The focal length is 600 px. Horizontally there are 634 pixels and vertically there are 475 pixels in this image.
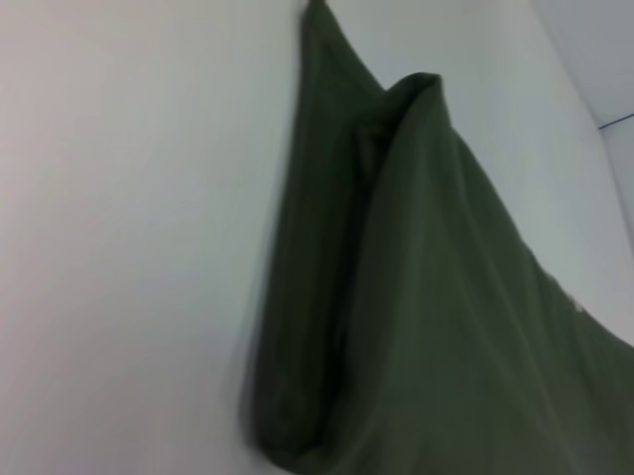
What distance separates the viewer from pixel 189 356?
0.177 metres

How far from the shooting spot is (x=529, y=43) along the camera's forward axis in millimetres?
839

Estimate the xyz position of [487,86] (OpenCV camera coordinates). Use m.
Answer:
(0.169, -0.148, 0.578)

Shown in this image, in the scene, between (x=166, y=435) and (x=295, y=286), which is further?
(x=295, y=286)

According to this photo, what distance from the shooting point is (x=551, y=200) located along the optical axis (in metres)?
0.639

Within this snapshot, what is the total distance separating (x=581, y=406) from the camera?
0.454m

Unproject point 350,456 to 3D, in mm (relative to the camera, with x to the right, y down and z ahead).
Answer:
(14, 74, 207)

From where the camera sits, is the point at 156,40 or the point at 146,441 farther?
the point at 156,40

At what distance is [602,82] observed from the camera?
109.0 cm

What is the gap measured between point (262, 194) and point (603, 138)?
3.660 ft

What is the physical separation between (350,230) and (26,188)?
0.146 metres

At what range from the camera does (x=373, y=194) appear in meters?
0.281

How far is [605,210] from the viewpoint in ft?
3.044

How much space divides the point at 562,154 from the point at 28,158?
73.9 cm

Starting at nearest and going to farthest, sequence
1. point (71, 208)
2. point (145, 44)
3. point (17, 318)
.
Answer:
1. point (17, 318)
2. point (71, 208)
3. point (145, 44)

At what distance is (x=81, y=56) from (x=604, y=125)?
118.7 centimetres

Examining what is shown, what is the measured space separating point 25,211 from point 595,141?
3.648ft

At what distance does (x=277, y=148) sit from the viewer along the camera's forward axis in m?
0.250

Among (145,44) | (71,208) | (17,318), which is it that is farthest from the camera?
(145,44)

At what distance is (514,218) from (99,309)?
0.415 metres

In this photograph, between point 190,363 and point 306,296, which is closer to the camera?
point 190,363

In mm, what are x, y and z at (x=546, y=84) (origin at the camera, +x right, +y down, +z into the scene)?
(327, -219, 846)

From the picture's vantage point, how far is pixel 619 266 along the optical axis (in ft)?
2.848
